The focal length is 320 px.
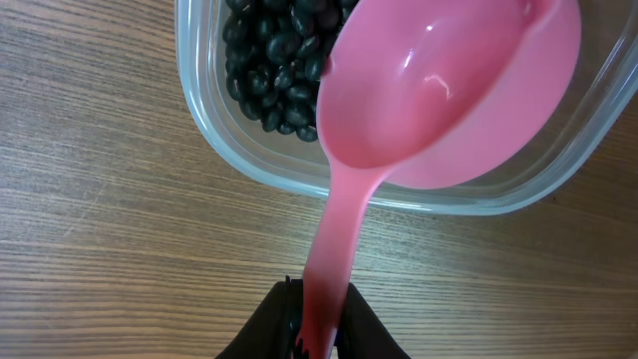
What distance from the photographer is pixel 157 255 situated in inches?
8.10

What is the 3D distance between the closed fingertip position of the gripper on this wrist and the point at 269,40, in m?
0.083

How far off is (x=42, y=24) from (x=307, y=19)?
0.395 feet

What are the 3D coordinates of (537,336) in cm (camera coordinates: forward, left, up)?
(34.6, -24.1, -17.1)

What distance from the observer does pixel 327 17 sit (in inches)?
4.24

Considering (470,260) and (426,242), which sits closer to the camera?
(426,242)

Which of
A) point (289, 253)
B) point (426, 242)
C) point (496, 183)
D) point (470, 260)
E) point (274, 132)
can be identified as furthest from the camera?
point (470, 260)

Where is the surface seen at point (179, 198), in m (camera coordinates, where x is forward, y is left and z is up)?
(0.190, 0.080, -0.012)

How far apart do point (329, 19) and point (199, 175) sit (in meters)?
0.117

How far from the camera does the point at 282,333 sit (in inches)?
2.82

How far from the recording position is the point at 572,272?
0.302m

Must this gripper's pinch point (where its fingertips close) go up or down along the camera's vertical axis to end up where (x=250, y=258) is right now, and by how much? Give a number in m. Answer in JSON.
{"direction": "down", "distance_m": 0.020}

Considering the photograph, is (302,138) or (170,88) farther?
(170,88)

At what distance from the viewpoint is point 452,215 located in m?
0.239

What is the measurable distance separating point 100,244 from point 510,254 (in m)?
0.308

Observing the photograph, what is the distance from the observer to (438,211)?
0.441ft

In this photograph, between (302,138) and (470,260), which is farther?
(470,260)

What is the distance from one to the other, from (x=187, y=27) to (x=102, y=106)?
10.1 cm

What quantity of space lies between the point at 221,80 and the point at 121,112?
0.088 metres

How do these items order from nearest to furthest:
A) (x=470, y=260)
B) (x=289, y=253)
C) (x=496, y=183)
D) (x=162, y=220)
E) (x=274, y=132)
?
(x=274, y=132) < (x=496, y=183) < (x=162, y=220) < (x=289, y=253) < (x=470, y=260)

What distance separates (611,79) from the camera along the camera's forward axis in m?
0.122

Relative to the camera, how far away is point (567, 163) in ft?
0.435

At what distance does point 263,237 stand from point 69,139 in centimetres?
12.0

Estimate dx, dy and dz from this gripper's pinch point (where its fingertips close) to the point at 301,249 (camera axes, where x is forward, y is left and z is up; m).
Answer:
(0.131, 0.010, -0.015)

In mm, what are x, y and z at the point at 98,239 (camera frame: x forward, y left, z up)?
(193, 131, -37)

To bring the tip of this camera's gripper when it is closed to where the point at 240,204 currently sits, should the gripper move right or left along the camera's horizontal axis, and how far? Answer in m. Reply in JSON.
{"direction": "left", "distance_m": 0.046}

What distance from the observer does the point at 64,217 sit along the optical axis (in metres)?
0.182
